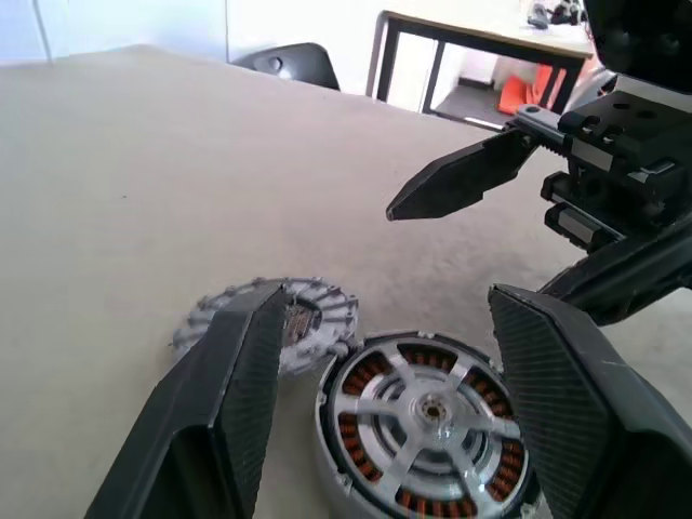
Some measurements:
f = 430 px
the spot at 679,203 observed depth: 14.2 centimetres
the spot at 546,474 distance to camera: 7.5 centimetres
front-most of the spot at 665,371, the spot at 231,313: the spot at 231,313
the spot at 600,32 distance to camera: 14.6 centimetres
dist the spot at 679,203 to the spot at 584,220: 3.0 centimetres
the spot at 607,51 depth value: 15.1 centimetres
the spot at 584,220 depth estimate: 16.5 centimetres
